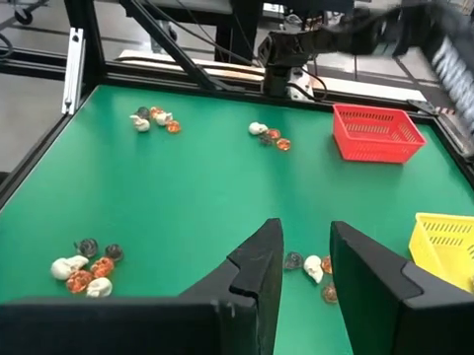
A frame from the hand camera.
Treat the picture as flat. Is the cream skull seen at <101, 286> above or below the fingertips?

below

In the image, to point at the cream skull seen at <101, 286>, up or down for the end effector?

down

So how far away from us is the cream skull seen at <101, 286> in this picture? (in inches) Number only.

12.8

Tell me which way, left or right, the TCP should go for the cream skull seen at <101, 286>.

left

